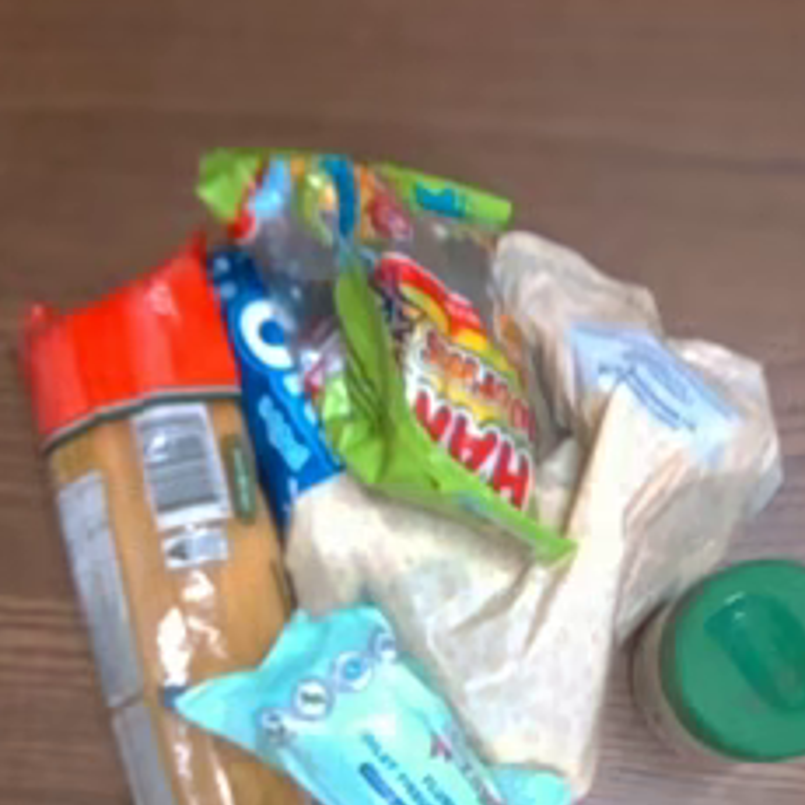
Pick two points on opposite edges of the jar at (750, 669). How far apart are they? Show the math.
Real size ≈ 6.3 cm
Opposite edges: (750, 565), (750, 761)
Apparent size = 761 - 565 = 196 px
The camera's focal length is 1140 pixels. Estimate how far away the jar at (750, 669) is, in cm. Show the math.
Depth = focal length * real size / apparent size = 1140 * 6.3 / 196 = 36.6 cm
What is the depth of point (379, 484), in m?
0.388
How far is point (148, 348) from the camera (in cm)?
40.5
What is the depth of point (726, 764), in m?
0.445
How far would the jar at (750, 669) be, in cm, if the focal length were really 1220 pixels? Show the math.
Depth = focal length * real size / apparent size = 1220 * 6.3 / 196 = 39.2 cm
